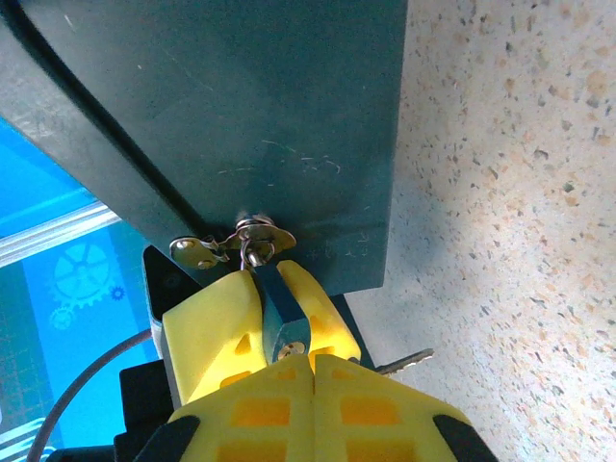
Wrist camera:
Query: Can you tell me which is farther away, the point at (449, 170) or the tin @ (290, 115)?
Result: point at (449, 170)
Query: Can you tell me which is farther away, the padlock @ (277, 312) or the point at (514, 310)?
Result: point at (514, 310)
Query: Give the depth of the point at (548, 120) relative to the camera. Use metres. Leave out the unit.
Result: 0.088
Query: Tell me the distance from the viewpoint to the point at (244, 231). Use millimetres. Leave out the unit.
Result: 109
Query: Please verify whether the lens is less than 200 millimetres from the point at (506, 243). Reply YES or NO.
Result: YES
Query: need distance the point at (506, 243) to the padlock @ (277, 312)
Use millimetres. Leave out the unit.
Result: 81
